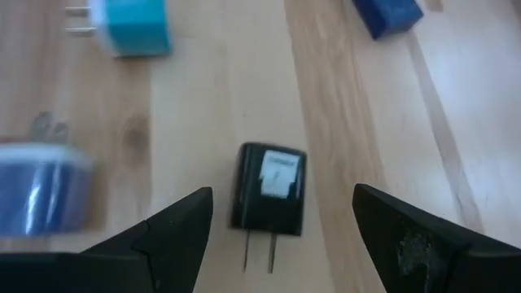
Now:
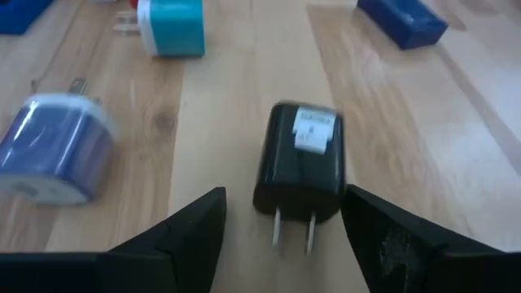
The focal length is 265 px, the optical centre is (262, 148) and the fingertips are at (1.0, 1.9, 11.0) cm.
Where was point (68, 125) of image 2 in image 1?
[44, 183]
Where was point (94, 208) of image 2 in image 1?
[83, 235]
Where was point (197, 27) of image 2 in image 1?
[161, 30]
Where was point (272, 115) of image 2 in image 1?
[241, 154]
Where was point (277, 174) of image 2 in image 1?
[246, 221]
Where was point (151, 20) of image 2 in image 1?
[108, 25]
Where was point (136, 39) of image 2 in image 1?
[92, 39]
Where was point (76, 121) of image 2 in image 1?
[52, 177]
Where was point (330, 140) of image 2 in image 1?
[292, 183]
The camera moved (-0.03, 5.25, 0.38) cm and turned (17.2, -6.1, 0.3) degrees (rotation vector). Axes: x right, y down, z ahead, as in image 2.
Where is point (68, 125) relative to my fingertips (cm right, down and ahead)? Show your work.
Match in image 1: (44, 183)
Lens distortion: small
With the camera's turn undone = (44, 183) rotated by (-17.2, 6.1, -0.3) degrees = (72, 265)
Parallax in y = 265 - 125 = 140 px
Pixels from centre = 265 - 148 = 117 px
Depth = (focal length × move down - pixels from centre × move ahead) / parallax = (265 × 5.25 - 117 × 0.38) / 140 = (1391.25 - 44.46) / 140 = 1346.79 / 140 = 9.6 cm
Right of the camera ≈ -7.2 cm
Down from the camera ≈ -0.9 cm
Offset = (right, down, depth) - fingertips = (-7.2, -0.9, 9.6) - (1.0, 1.9, 11.0) = (-8.2, -2.8, -1.4) cm
Between the fingers? no
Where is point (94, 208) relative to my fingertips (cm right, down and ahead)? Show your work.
Match in image 1: (83, 235)
Lens distortion: small
With the camera's turn undone = (83, 235) rotated by (-17.2, 6.1, -0.3) degrees = (98, 327)
Parallax in y = 327 - 208 = 119 px
Pixels from centre = 327 - 148 = 179 px
Depth = (focal length × move down - pixels from centre × move ahead) / parallax = (265 × 5.25 - 179 × 0.38) / 119 = (1391.25 - 68.02) / 119 = 1323.23 / 119 = 11.1 cm
Right of the camera = (x - centre x) × depth / focal length = (94 - 262) × 11.1 / 265 = -7.0 cm
Down from the camera = (y - centre y) × depth / focal length = (208 - 148) × 11.1 / 265 = 2.5 cm
Offset = (right, down, depth) - fingertips = (-7.0, 2.5, 11.1) - (1.0, 1.9, 11.0) = (-8.0, 0.6, 0.1) cm
Between the fingers? no
